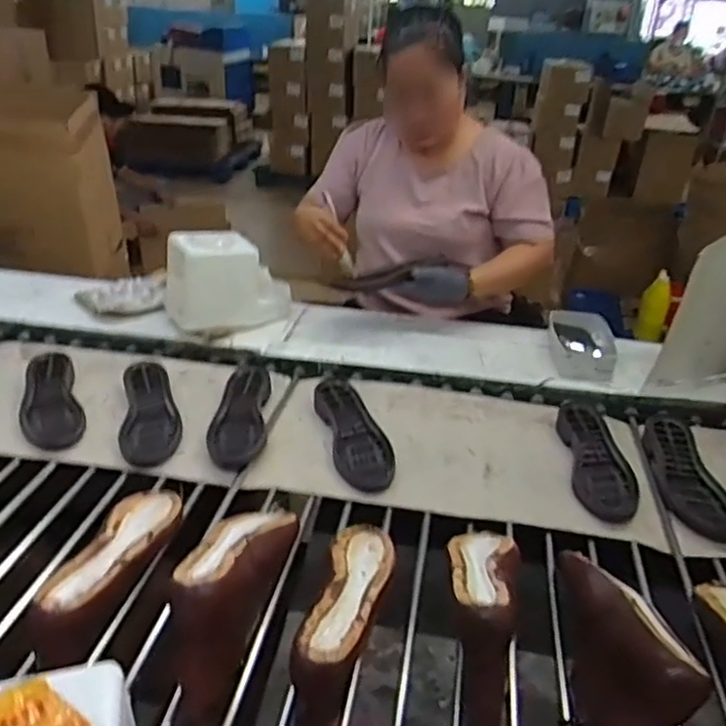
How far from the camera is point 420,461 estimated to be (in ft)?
3.581

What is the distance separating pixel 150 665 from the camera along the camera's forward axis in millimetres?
683

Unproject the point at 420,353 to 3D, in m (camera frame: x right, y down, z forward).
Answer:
(0.114, -0.018, 1.302)

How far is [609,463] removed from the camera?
1.086 m

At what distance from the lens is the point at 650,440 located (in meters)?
1.135

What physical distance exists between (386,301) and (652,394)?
23.85 inches

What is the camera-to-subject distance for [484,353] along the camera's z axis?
141.1cm

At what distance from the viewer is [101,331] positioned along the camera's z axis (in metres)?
1.361

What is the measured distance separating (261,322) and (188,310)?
146 mm

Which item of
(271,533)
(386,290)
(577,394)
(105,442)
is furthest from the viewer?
(386,290)

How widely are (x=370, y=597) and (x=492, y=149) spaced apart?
3.344ft

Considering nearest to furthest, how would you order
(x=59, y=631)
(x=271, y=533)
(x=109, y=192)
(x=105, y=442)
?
(x=59, y=631)
(x=271, y=533)
(x=105, y=442)
(x=109, y=192)

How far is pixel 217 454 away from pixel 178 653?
15.74 inches

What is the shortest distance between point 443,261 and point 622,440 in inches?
20.86

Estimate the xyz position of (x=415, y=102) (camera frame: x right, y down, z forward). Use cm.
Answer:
(10.6, -52.8, 132.5)

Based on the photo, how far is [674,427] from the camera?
3.838ft

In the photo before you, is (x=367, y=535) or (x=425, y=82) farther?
(x=425, y=82)

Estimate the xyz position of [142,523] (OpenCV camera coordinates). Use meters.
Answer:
(-0.276, 0.202, 0.820)

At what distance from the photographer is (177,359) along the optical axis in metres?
1.293

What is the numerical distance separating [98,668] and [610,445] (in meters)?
0.899

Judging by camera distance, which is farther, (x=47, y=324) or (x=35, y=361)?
(x=47, y=324)

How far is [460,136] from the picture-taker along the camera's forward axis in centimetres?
141.0

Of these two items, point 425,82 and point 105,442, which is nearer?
point 105,442
